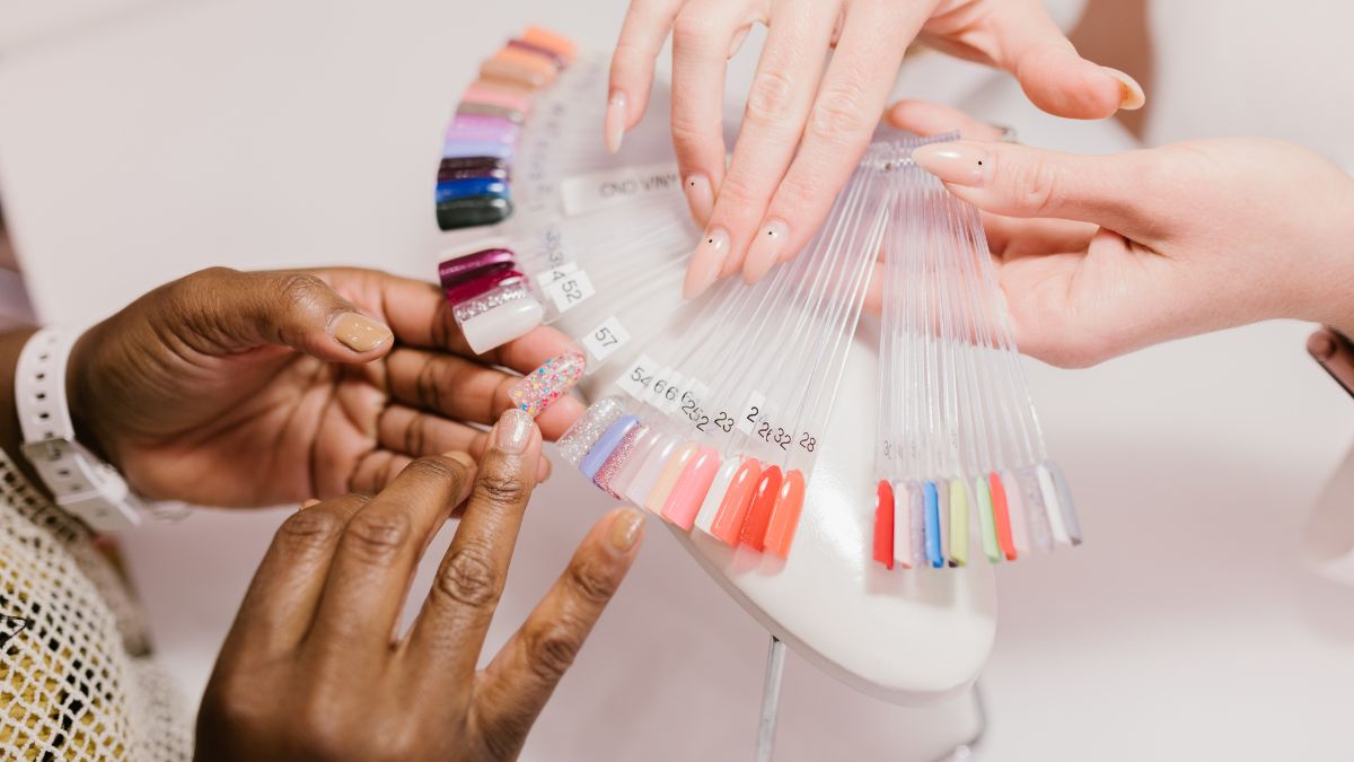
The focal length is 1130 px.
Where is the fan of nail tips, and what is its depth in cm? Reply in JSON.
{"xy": [955, 397], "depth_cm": 37.7}
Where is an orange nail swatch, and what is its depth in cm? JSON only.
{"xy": [885, 524], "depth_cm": 35.2}
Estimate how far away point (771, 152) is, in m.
0.388
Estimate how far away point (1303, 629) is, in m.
0.470
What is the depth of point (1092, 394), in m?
0.507
